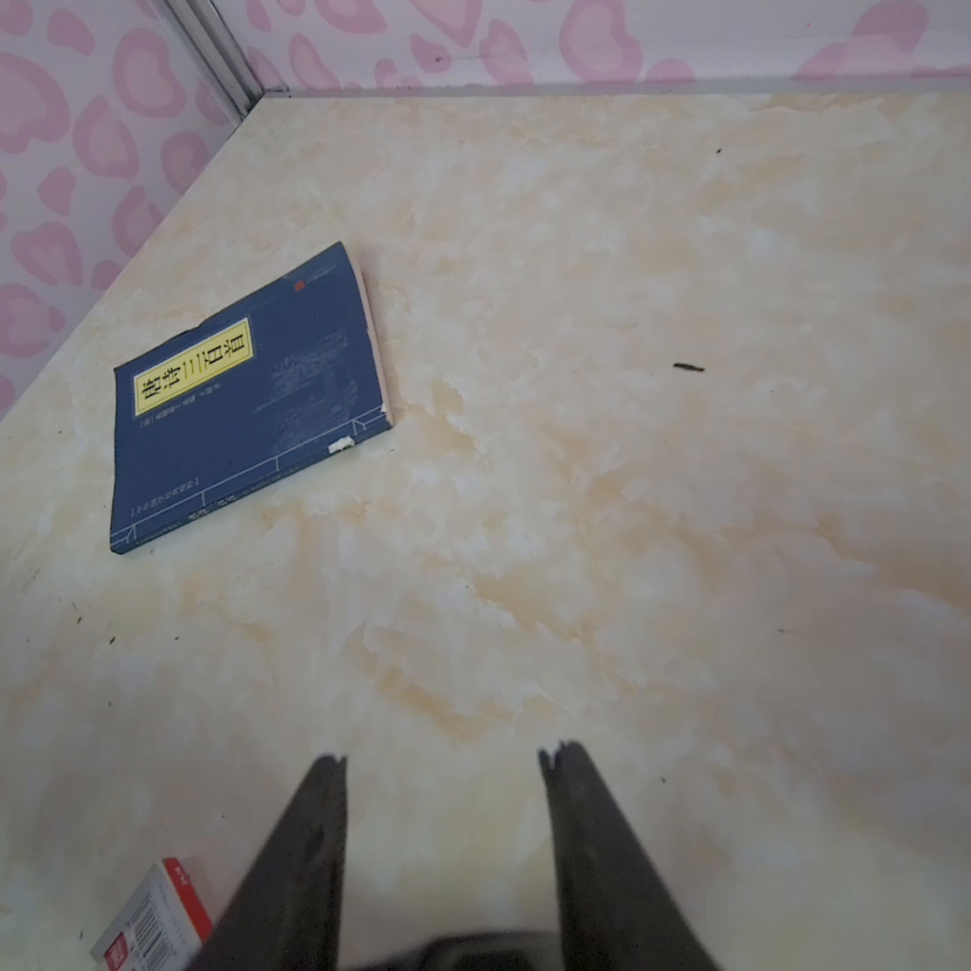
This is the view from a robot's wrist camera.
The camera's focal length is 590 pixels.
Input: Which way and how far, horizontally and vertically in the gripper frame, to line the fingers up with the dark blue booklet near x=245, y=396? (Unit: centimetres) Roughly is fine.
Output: Left: 12 cm, down: 5 cm
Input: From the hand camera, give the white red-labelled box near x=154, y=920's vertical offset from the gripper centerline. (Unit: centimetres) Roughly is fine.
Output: Down: 17 cm
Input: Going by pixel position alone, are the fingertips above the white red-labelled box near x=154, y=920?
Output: Yes
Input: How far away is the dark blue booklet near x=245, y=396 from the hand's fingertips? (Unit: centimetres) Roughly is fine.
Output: 30 cm
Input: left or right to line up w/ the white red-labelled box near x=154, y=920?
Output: Left
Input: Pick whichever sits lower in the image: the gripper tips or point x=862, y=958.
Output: Point x=862, y=958
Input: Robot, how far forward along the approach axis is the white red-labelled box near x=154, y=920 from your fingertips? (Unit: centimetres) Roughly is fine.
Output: 7 cm
